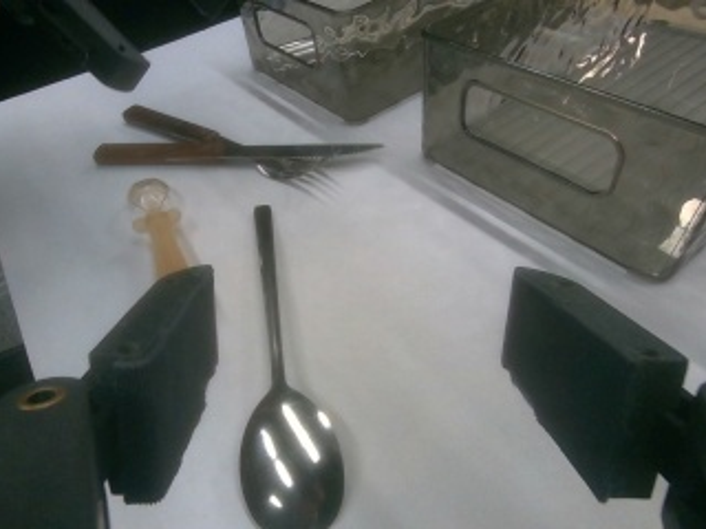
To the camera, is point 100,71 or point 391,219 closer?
point 100,71

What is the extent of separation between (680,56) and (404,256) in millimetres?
276

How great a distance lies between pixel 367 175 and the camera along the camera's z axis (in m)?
0.297

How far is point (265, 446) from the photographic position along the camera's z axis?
172 mm

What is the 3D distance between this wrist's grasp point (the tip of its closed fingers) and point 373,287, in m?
0.122

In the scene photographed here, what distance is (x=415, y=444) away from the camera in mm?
180

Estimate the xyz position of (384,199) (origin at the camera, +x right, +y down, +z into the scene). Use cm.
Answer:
(1.8, -3.7, 27.9)

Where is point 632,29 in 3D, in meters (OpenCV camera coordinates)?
(0.214, -0.181, 0.383)

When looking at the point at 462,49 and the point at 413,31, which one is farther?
the point at 413,31

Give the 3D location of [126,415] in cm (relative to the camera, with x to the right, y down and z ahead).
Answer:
(-3.2, 2.2, 6.6)

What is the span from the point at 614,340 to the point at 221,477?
151 mm

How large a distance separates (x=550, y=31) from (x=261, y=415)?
0.302 m

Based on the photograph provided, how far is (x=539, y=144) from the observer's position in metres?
0.295

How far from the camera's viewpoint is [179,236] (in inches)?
10.69

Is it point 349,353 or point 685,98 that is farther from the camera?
point 685,98

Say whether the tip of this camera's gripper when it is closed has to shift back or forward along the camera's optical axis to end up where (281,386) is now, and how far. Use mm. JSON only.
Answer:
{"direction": "forward", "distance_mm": 75}

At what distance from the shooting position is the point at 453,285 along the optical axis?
0.231 metres

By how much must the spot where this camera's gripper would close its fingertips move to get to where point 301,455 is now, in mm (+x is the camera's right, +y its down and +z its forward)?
(-19, 62, 58)

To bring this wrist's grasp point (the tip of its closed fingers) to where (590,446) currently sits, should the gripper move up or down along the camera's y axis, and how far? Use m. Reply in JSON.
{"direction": "down", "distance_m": 0.022}

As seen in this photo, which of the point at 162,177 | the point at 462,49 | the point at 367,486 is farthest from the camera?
the point at 162,177

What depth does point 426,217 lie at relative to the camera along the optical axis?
26.6cm

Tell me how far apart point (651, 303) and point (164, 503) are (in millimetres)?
215

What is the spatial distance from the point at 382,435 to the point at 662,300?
0.447ft

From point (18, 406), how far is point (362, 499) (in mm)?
133

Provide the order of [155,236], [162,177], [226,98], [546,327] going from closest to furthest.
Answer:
[546,327] < [155,236] < [162,177] < [226,98]

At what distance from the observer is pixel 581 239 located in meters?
0.238

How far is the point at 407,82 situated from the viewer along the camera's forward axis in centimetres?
34.3
